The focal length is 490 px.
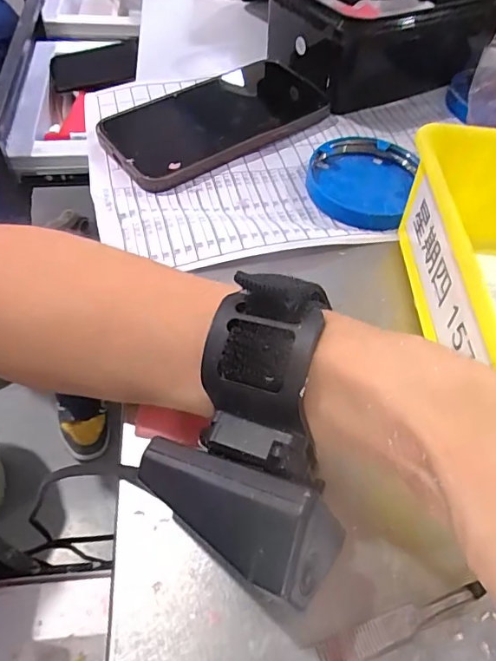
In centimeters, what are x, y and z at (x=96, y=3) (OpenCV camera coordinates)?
(-27.1, -58.4, 84.7)

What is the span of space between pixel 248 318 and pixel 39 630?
250mm

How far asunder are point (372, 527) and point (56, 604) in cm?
20.5

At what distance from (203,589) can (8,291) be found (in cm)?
14.2

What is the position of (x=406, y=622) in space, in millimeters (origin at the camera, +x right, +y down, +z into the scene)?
(54, 100, 176)

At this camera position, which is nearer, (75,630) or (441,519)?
(441,519)

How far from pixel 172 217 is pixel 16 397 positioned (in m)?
0.979

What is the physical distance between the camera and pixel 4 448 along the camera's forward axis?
1026 millimetres

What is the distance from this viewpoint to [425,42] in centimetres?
35.0

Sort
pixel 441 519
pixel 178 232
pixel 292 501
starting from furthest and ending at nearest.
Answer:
pixel 178 232
pixel 441 519
pixel 292 501

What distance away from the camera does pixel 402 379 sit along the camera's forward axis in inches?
5.16

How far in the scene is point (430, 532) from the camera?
0.196 metres

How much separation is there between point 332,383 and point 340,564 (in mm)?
83

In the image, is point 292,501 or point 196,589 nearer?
point 292,501

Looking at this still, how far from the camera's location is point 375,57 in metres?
0.351

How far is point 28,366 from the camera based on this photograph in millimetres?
214

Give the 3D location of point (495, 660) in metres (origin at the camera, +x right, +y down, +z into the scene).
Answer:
(0.084, 0.112, 0.176)

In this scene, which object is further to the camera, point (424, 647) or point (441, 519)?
point (441, 519)

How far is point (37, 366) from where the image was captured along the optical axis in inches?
8.35

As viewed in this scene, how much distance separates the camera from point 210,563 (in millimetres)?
188

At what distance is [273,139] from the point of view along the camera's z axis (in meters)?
0.340

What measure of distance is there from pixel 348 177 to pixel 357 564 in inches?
9.18

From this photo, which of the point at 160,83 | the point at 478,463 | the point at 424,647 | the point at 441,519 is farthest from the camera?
the point at 160,83
